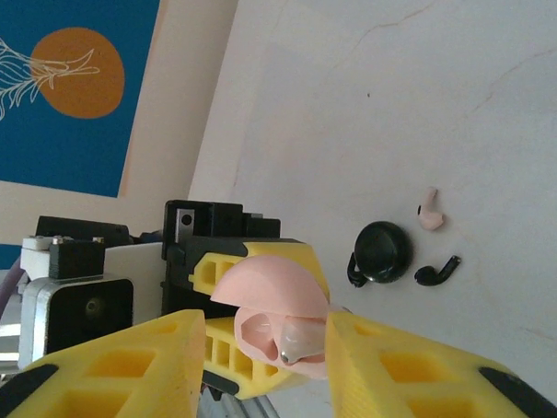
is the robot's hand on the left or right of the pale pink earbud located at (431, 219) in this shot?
left

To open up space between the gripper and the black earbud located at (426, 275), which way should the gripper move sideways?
left

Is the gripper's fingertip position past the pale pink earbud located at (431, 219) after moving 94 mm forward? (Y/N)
N.

